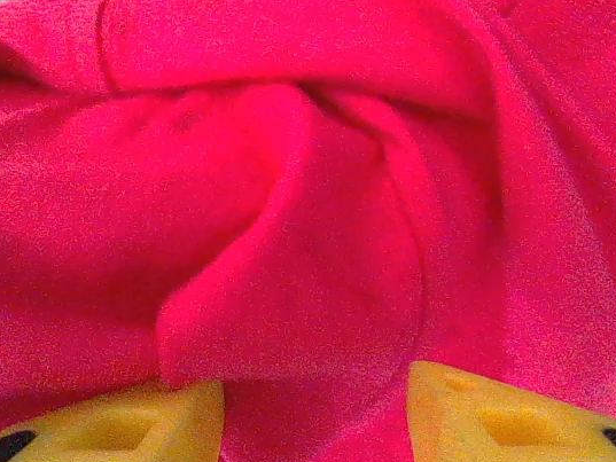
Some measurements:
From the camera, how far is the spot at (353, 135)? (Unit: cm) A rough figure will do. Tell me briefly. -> It's 9 centimetres away.
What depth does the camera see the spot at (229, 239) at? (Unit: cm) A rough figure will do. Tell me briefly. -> 8 centimetres, roughly.
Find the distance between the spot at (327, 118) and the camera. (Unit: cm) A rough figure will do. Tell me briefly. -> Around 9 centimetres.
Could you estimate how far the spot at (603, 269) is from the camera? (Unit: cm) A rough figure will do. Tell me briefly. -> Maybe 10 centimetres.
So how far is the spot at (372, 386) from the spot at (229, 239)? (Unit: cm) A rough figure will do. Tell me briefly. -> Somewhere around 5 centimetres.
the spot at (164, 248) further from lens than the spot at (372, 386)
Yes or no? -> No
